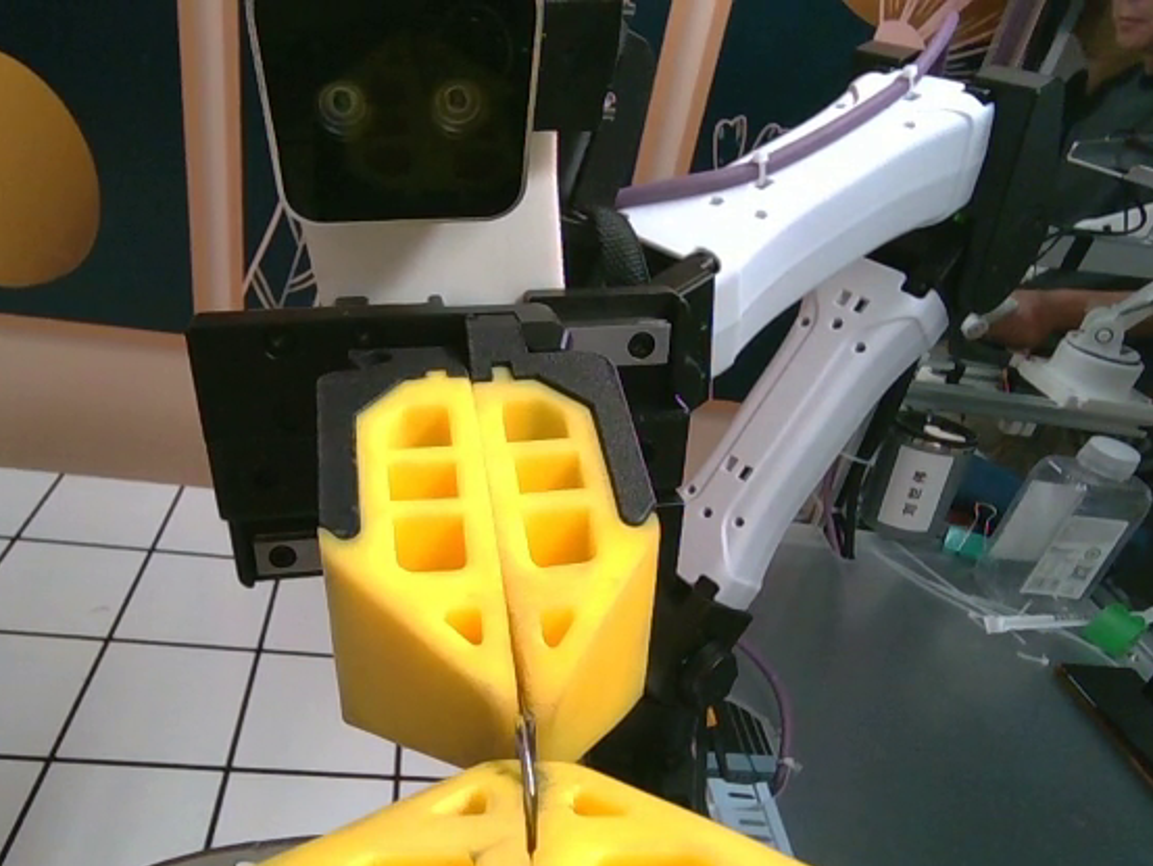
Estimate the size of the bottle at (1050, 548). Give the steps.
Physical size ≈ 16.8 cm
Edge pixels: (1011, 608), (1121, 444)
Apparent size = √((1121 − 1011)² + (608 − 444)²) = 197 px
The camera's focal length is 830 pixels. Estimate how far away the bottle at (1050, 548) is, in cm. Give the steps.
Distance from the camera = focal length × physical size ÷ apparent size = 830 × 16.8 ÷ 197 = 70.8 cm
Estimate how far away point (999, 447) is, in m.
0.865
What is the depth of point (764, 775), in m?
0.545
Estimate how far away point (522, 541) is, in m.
0.118
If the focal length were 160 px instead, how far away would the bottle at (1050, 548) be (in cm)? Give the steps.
Distance from the camera = focal length × physical size ÷ apparent size = 160 × 16.8 ÷ 197 = 13.6 cm
